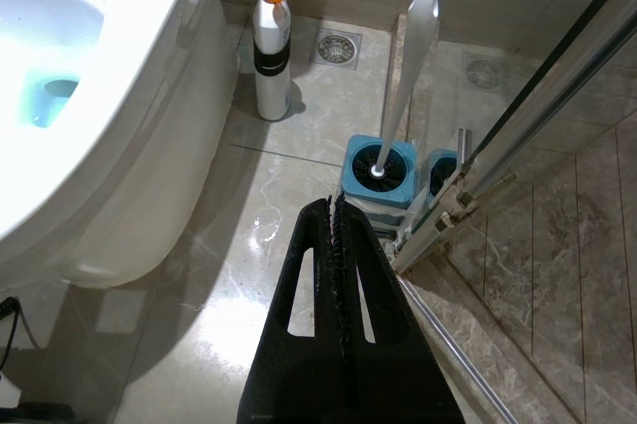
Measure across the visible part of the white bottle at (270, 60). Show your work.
Physical span ≈ 5.6 cm
Edges: (254, 60), (288, 60)
Span in the image = 288 - 254 = 34 px
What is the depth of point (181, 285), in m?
0.706
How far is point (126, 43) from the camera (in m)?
0.373
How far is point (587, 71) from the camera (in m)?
0.243
